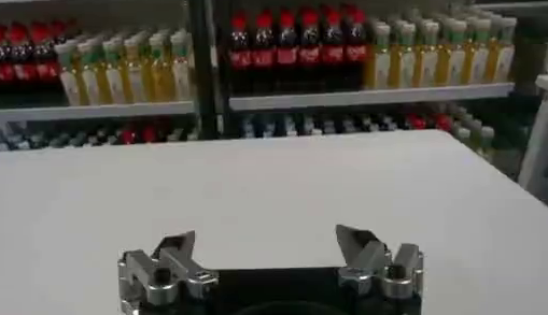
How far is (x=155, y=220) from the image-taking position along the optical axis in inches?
17.24

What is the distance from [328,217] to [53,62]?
1081 mm

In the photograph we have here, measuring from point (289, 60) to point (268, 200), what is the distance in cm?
72.9

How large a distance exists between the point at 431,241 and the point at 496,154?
39.93 inches

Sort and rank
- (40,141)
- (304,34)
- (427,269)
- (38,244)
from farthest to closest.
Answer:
1. (40,141)
2. (304,34)
3. (38,244)
4. (427,269)

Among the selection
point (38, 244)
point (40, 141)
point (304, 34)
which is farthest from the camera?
point (40, 141)

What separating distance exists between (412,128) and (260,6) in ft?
2.256

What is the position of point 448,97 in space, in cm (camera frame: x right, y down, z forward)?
(53.7, -18.5, 112.1)

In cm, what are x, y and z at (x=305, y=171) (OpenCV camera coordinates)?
(4.7, 2.1, 54.8)

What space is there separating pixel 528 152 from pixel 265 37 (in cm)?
83.5

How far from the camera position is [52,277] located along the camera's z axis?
1.151 ft

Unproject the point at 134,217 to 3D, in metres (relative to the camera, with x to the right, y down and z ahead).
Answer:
(-0.179, 0.077, 0.446)

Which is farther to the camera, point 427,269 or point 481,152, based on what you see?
point 481,152

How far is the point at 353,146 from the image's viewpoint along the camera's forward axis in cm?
62.2

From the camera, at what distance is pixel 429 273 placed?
34.9 centimetres

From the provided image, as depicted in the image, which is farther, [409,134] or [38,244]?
[409,134]

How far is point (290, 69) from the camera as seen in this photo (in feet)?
3.691

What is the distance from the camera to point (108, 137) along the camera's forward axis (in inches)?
50.41

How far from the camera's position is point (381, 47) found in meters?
1.094

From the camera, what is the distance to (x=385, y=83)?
1.138 meters

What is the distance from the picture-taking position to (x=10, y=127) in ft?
4.464

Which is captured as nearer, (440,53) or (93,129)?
(440,53)

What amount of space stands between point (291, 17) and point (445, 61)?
489 millimetres
